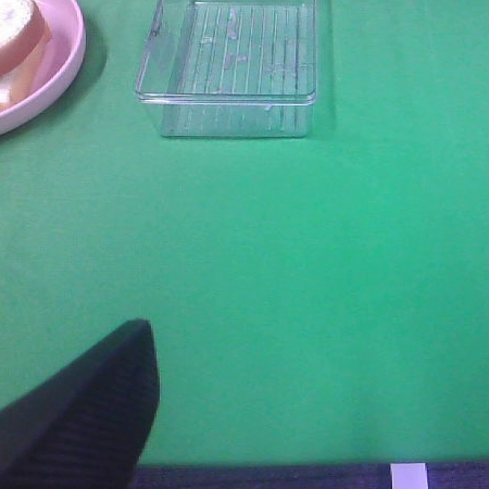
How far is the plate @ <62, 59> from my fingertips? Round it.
18 in.
